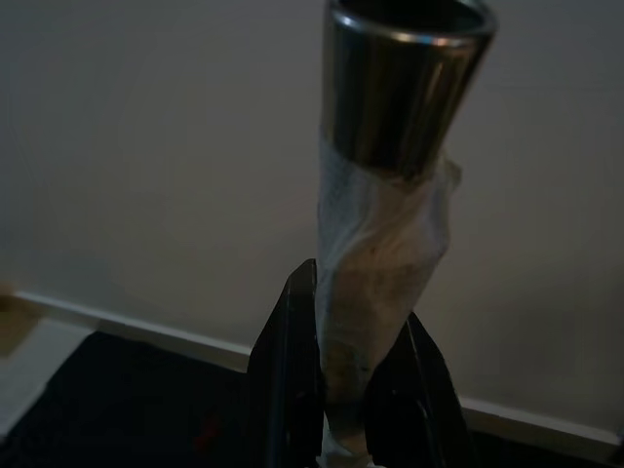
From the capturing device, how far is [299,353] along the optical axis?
67 millimetres

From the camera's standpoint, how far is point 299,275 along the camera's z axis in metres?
0.087

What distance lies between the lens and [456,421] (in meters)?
0.062

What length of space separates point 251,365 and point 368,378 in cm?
2.1

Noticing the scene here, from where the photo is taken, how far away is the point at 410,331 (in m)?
0.074

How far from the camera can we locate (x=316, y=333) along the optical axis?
0.070 meters

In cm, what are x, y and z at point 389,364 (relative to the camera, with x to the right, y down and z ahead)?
(1.2, 2.2, 6.7)

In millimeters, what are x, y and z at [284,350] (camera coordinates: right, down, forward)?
(-5, 20, 67)

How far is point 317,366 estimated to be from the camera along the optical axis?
0.066 m

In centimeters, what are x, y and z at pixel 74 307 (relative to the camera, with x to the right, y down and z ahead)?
(-52.3, 16.2, 85.9)

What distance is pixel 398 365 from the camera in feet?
0.219

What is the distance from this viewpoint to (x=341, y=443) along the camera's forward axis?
7.4 cm

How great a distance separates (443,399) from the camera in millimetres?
64
